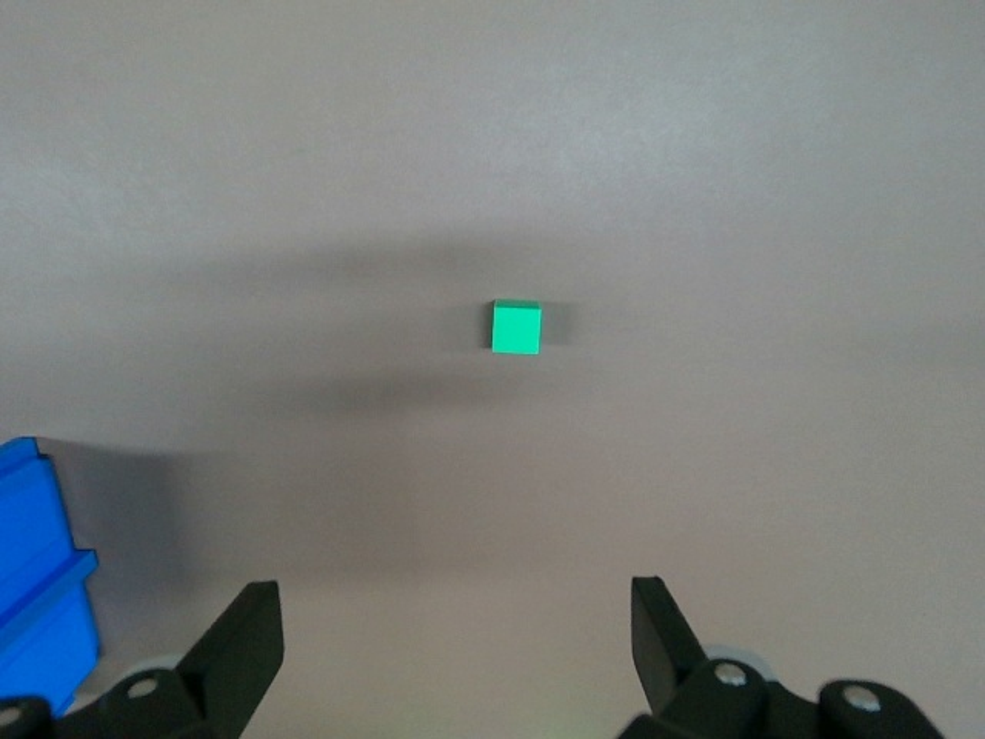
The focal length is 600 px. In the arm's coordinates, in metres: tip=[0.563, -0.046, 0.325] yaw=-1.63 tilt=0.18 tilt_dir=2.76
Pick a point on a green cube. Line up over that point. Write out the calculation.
Green cube: pixel (514, 316)
Where the gripper would land: (500, 338)
Offset right in the image ~ 0.011 m
Offset up in the image ~ 0.017 m
Image right, in the arm's axes = (cos(yaw), sin(yaw)) = (cos(-1.63), sin(-1.63)) = (-0.059, -0.998)
Image up, in the arm's axes = (-sin(yaw), cos(yaw)) = (0.998, -0.059)
Move = offset right * image right + offset up * image up = 0.011 * (-0.059, -0.998) + 0.017 * (0.998, -0.059) = (0.016, -0.012) m
Goal = tip + move = (0.563, -0.046) + (0.016, -0.012) = (0.579, -0.058) m
Distance to move = sqrt(0.016**2 + (-0.012)**2) = 0.02000 m
Already lined up (within 0.02 m)? 0.02000 >= 0.02, so no
